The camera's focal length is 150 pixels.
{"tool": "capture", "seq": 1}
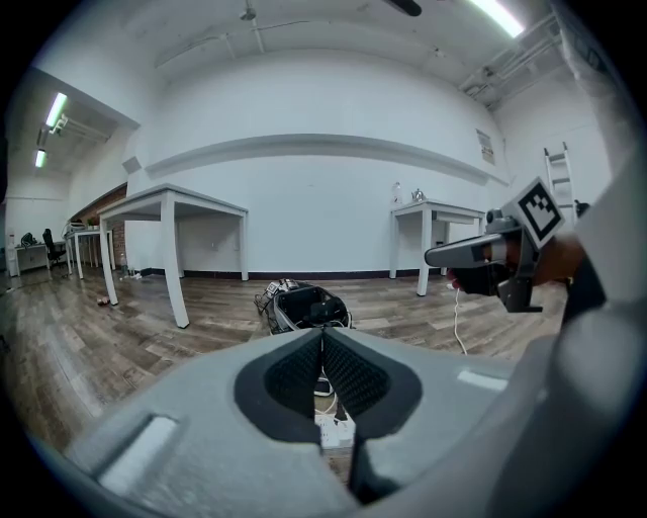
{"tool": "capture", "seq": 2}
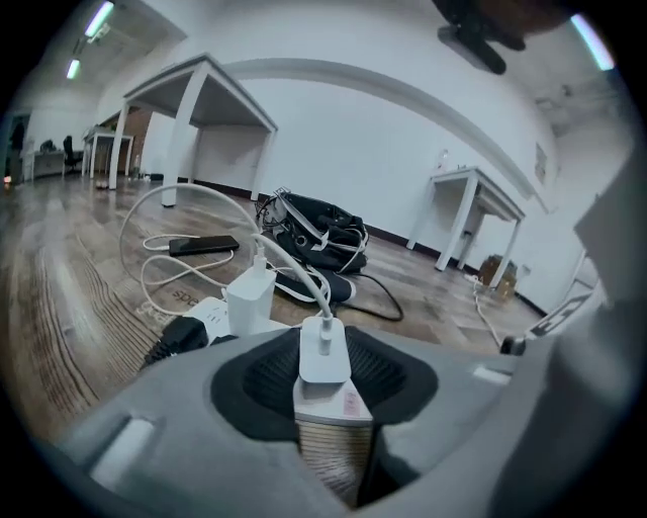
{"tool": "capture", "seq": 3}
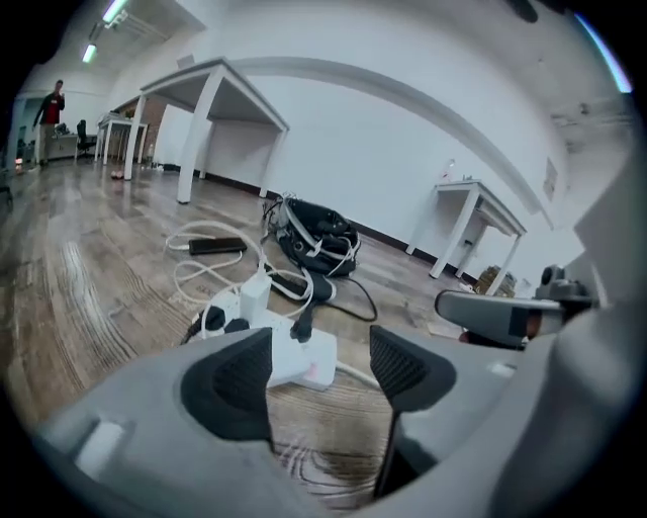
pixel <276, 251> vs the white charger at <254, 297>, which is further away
Pixel <276, 251> is further away.
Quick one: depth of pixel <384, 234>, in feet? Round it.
Depth: 5 ft.
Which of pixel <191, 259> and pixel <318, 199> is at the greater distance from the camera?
Pixel <318, 199>, I'd say.
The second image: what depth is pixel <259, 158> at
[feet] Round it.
The depth is 4 ft.
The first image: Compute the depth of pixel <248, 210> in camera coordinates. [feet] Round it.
I'd say 5 ft.
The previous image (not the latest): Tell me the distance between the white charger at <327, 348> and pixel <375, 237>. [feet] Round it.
I get 5 ft.
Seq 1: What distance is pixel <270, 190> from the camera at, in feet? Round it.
Close to 5 ft.
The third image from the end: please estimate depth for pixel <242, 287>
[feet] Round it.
4 ft, roughly.
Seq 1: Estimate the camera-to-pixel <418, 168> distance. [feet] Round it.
Approximately 5 ft.
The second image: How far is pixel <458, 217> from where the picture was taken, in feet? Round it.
Looks like 3 ft.
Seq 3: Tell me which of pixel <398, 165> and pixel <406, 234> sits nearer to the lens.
Pixel <398, 165> is nearer the lens.
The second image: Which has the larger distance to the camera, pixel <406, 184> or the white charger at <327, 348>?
I think pixel <406, 184>.
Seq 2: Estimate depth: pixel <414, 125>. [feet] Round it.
The camera is 3 ft from pixel <414, 125>.
